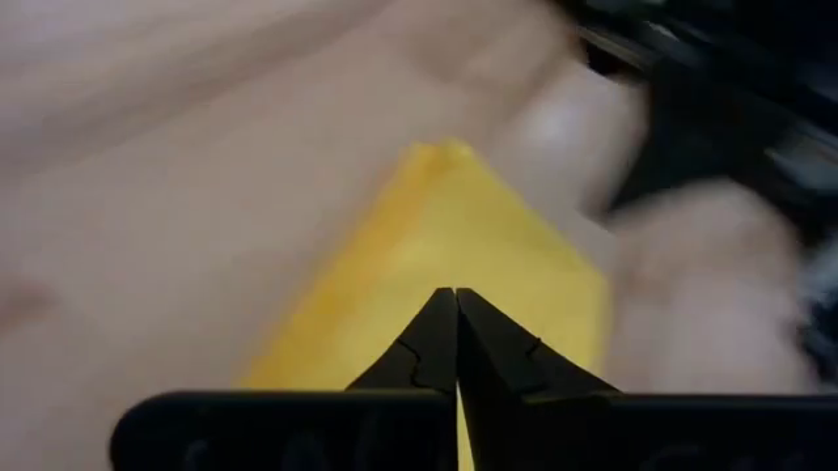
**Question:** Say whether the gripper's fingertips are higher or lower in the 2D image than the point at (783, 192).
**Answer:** lower

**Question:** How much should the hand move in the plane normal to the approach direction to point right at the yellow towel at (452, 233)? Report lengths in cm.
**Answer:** 0.6 right, 2.3 down

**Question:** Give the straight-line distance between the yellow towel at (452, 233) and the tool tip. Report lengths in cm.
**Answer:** 13.4

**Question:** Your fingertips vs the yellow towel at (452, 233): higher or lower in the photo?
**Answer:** lower

